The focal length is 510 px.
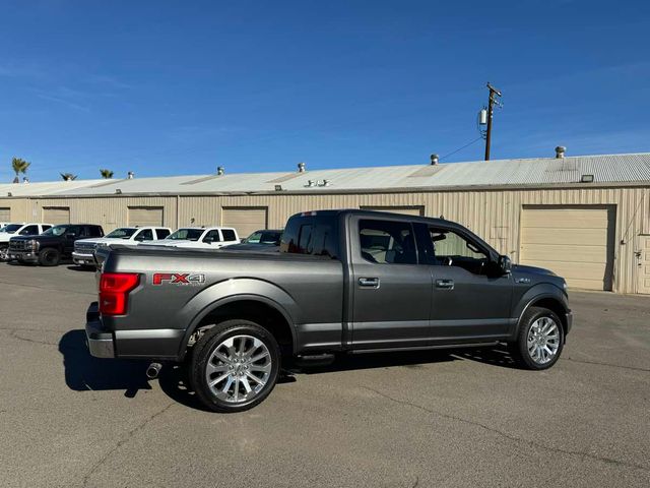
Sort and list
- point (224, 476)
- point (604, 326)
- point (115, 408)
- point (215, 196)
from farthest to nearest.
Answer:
point (215, 196), point (604, 326), point (115, 408), point (224, 476)

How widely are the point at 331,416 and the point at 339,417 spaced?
7 cm

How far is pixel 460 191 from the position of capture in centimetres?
1880

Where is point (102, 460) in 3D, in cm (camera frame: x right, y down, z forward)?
(-157, 152, 357)

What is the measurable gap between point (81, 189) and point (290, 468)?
3329 centimetres

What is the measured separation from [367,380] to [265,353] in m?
1.46

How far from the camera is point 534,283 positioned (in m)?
6.28

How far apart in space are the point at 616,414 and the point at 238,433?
11.5ft

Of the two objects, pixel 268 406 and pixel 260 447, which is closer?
pixel 260 447

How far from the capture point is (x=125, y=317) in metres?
4.15

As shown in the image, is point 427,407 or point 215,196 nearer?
point 427,407

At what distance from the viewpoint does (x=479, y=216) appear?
18484mm

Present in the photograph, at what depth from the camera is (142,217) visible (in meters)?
27.0

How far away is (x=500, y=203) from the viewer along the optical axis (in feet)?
59.4

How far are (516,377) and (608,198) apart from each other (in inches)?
513

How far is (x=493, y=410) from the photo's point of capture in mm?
4773

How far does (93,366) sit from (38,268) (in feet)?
50.5

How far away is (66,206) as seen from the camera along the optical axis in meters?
30.0

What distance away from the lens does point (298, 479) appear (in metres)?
3.38

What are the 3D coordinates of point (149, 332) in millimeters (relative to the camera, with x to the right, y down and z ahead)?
(-1461, 741, 4223)

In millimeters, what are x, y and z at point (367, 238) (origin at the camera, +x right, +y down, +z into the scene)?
(442, -59, 5305)

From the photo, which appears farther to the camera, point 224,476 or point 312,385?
point 312,385

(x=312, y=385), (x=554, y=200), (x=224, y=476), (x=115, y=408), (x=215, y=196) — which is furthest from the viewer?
(x=215, y=196)
